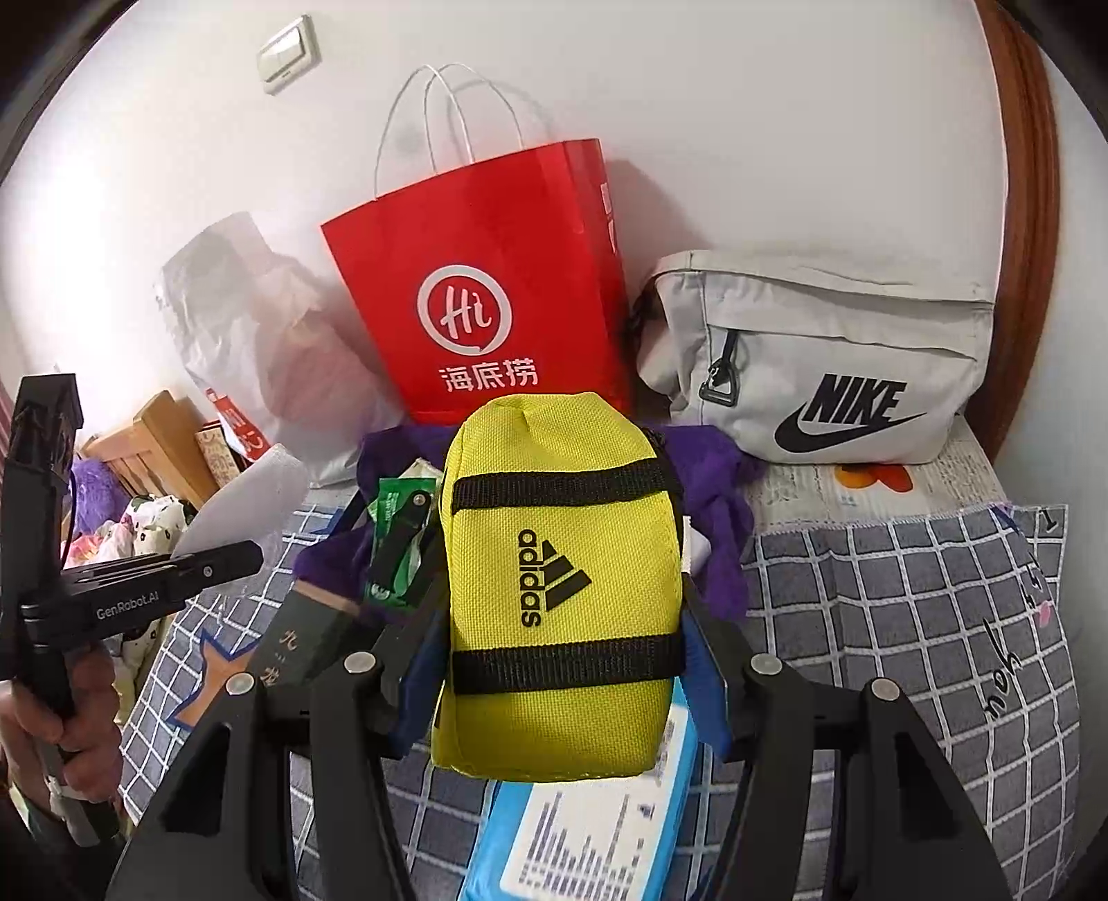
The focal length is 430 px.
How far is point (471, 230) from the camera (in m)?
0.277
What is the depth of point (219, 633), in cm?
32.1
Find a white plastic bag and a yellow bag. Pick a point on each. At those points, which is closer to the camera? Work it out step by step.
White plastic bag: at (251, 333), depth ≈ 29.9 cm
Yellow bag: at (559, 504), depth ≈ 10.6 cm
Compare the depths: 10.6 < 29.9
Answer: yellow bag
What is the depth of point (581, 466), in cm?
11.2
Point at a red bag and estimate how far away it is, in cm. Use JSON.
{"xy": [483, 276], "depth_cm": 30.4}
